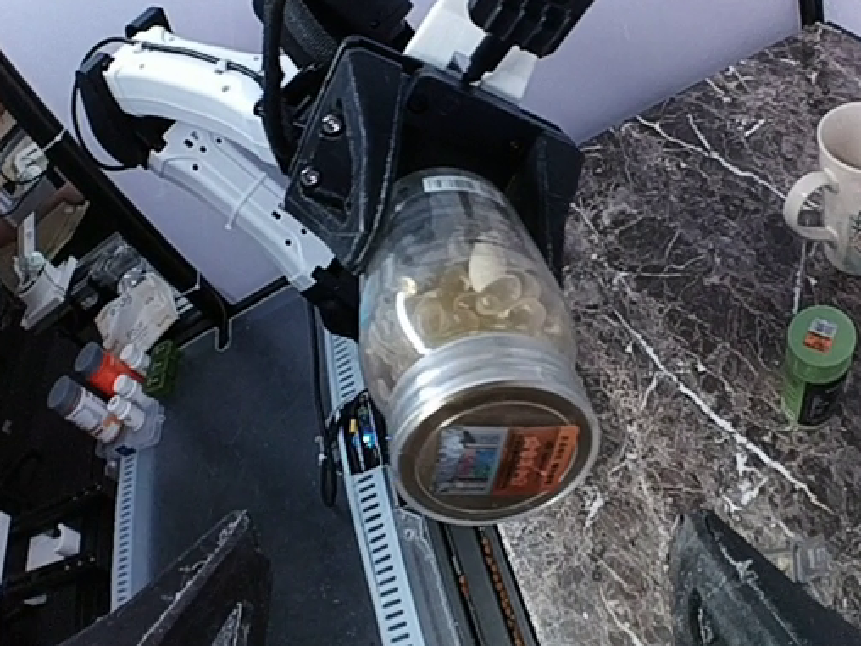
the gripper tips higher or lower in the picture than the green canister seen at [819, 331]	lower
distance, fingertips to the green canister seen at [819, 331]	13.5 inches
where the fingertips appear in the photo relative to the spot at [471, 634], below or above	above
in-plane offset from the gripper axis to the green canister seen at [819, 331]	9.3 inches to the right, then 4.2 inches down
